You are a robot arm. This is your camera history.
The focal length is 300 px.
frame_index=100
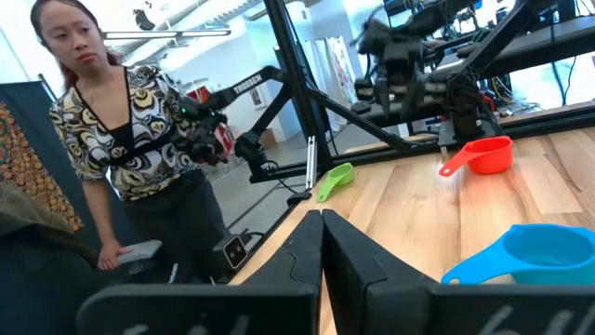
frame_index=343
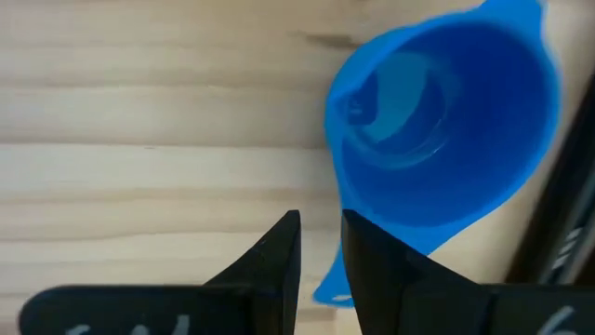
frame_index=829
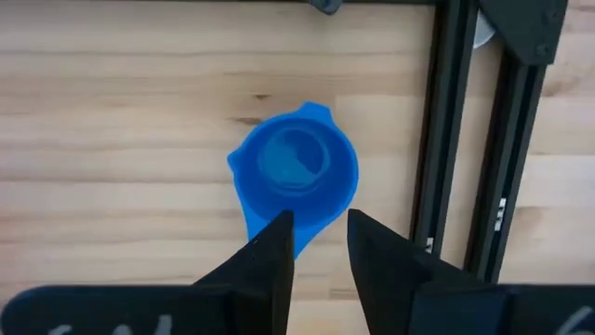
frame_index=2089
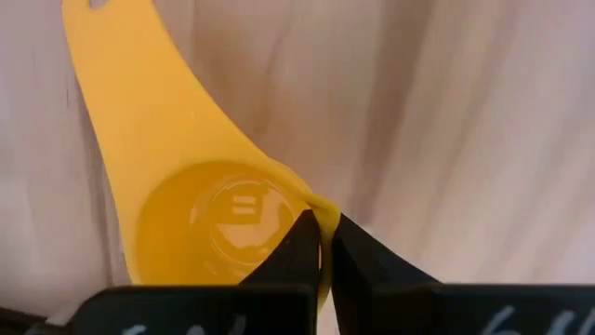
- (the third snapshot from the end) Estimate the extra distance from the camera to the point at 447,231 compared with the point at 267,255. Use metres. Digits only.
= 0.055
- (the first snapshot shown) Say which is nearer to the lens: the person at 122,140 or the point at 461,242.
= point at 461,242
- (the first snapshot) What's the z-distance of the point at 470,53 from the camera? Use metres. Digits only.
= 0.623
